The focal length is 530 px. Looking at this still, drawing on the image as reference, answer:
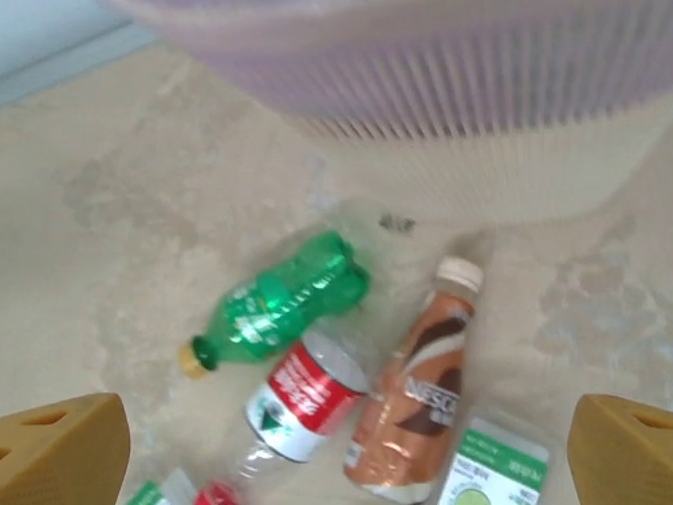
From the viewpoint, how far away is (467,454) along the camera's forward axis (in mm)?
336

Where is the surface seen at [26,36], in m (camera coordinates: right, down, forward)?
(-0.395, -0.275, 0.661)

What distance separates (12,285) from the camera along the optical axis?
1.810 feet

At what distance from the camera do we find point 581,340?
1.196 ft

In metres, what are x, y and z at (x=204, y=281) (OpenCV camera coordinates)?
(-0.118, 0.026, 0.476)

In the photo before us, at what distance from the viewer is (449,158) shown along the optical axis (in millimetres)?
239

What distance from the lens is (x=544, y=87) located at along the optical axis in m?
0.165

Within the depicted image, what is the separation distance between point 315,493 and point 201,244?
232mm

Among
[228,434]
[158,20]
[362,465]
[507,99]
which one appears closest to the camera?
[158,20]

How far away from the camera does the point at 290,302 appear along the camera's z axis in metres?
0.383

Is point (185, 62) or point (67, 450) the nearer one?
point (67, 450)

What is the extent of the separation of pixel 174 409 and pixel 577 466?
1.373 feet

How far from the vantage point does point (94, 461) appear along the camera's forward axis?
8.7cm

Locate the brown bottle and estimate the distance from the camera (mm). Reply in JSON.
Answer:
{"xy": [417, 399], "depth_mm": 338}

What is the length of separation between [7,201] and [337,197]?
388 mm

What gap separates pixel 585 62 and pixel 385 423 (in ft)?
0.831

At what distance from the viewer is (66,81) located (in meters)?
0.594

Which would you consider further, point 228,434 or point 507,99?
point 228,434
